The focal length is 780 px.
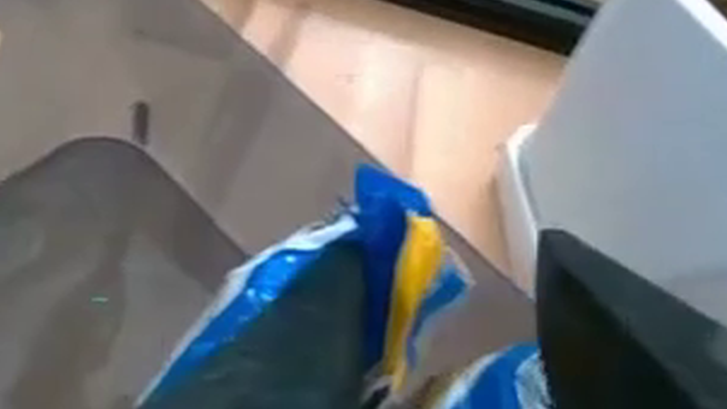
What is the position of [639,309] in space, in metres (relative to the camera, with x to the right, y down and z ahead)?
(0.028, 0.011, 0.081)

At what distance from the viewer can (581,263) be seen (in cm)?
9.4

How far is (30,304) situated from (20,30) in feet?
0.369

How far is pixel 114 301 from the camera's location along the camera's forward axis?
247mm

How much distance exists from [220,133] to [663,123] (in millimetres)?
157

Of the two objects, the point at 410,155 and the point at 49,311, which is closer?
the point at 49,311

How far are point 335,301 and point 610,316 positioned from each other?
0.092ft

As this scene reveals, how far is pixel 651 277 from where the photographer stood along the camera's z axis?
237mm

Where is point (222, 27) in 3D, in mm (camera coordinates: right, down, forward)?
(-58, -73, 316)

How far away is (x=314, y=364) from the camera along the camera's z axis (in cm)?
7.0

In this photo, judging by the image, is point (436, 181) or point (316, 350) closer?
point (316, 350)

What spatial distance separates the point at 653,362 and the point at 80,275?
0.700 feet

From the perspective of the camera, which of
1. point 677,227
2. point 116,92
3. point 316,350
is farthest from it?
point 116,92

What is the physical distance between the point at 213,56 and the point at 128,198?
0.072 meters

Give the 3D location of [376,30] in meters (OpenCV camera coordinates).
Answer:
(0.006, -0.076, 0.334)

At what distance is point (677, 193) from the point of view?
20.9 cm

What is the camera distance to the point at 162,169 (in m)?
0.276

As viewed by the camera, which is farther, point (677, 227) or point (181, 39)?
point (181, 39)

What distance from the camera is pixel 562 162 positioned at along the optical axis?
0.255 m

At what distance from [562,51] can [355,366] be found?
0.953 feet

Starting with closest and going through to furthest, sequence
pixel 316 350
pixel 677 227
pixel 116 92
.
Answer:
pixel 316 350 < pixel 677 227 < pixel 116 92

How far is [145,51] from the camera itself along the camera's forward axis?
30.0cm

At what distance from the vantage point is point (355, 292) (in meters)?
0.089
